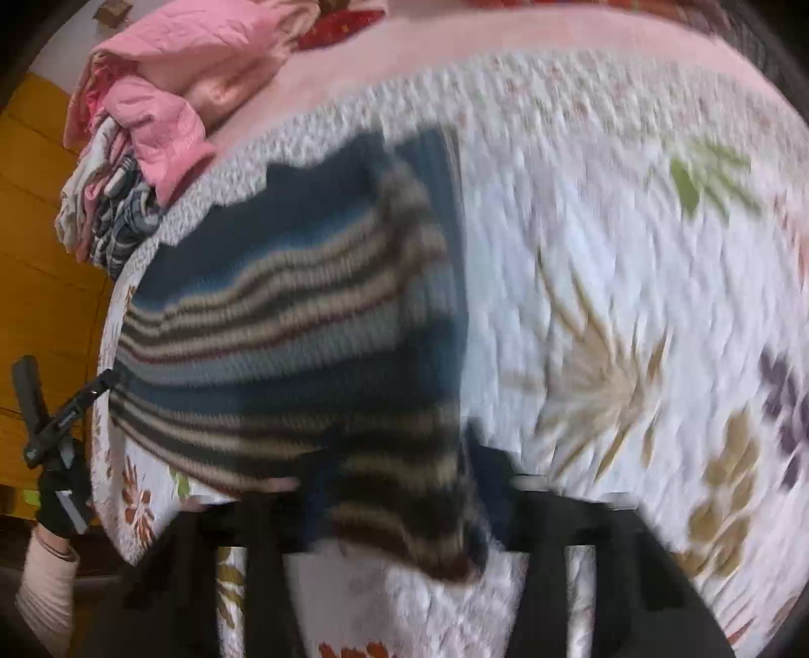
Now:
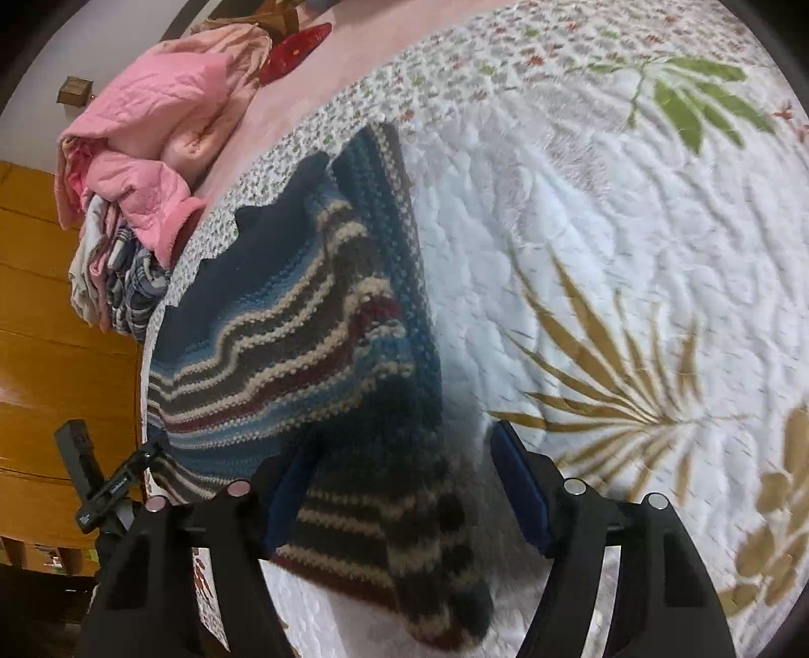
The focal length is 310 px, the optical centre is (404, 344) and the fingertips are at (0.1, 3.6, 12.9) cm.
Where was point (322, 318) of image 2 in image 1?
[364, 275]
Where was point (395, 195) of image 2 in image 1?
[453, 186]
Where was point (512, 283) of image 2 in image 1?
[535, 279]
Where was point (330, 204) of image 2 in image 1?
[398, 177]
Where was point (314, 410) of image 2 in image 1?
[339, 356]
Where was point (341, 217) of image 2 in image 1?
[408, 191]
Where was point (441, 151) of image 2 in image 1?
[488, 161]
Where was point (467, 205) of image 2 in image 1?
[507, 211]
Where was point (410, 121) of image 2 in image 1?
[463, 129]
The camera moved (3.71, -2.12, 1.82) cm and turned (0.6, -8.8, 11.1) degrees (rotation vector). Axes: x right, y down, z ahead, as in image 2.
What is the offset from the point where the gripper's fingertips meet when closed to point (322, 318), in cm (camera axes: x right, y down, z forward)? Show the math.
Same point in image 1: (364, 275)
Lens distortion: small
Without the rotation = (364, 275) rotated by (-0.6, 8.8, -11.1) degrees = (400, 283)
Parallax in x = 400 - 322 = 78 px
Pixels from centre = 400 - 404 = -4 px
Depth = (focal length · move right - pixels from centre · move ahead) / parallax = (310 · 3.71 - (-4) · 1.82) / 78 = (1150.1 - (-7.28)) / 78 = 1157.38 / 78 = 14.8 cm
Right of the camera ≈ -4.1 cm
Down from the camera ≈ -1.3 cm
From the fingertips = (right, down, depth) - fingertips = (-4.1, -1.3, 14.8) - (0.1, 3.6, 12.9) = (-4.2, -4.9, 1.9) cm
Is that point where the fingertips would close? no
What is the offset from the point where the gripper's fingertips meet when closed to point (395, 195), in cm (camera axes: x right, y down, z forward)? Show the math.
Same point in image 1: (453, 186)
Lens distortion: significant, but it mostly cancels in the depth
Without the rotation = (453, 186) rotated by (-0.6, 8.8, -11.1) degrees = (470, 174)
Parallax in x = 470 - 395 = 75 px
Pixels from centre = 470 - 404 = 66 px
Depth = (focal length · move right - pixels from centre · move ahead) / parallax = (310 · 3.71 - 66 · 1.82) / 75 = (1150.1 - 120.12) / 75 = 1029.98 / 75 = 13.7 cm
Right of the camera ≈ -0.4 cm
Down from the camera ≈ -7.2 cm
From the fingertips = (right, down, depth) - fingertips = (-0.4, -7.2, 13.7) - (0.1, 3.6, 12.9) = (-0.5, -10.8, 0.8) cm
Is that point where the fingertips would close? no
